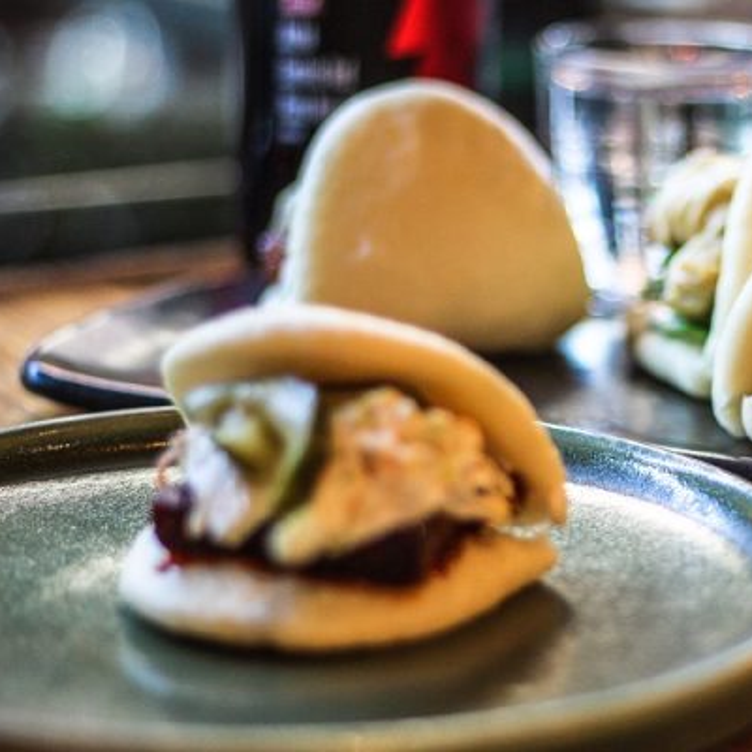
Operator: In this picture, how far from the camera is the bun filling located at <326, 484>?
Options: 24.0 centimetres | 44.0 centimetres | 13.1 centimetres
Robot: 44.0 centimetres
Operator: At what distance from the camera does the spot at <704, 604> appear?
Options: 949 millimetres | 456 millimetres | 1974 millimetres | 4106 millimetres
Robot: 456 millimetres
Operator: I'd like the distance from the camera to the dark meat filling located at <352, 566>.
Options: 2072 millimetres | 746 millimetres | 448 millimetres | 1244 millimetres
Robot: 448 millimetres
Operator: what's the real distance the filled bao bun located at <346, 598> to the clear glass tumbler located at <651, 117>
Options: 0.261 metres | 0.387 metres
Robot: 0.387 metres
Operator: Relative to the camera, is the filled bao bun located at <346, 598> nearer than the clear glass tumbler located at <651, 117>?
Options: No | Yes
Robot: Yes
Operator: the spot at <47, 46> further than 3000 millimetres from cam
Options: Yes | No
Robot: No
